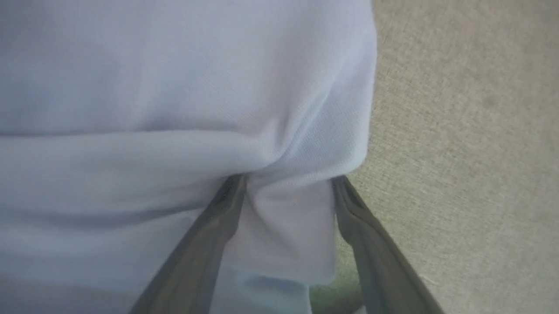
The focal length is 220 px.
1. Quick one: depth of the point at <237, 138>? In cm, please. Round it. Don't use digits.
nine centimetres
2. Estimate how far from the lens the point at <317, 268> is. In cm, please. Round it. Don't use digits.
ten centimetres
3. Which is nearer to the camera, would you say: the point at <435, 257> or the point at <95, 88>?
the point at <95, 88>
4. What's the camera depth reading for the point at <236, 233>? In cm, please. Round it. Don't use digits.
ten centimetres
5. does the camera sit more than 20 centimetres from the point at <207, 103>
nope
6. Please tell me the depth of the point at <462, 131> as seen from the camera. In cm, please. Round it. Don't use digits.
ten centimetres
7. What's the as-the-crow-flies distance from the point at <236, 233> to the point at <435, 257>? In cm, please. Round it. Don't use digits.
eleven centimetres
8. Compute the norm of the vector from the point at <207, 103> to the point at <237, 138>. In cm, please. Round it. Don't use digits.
two centimetres
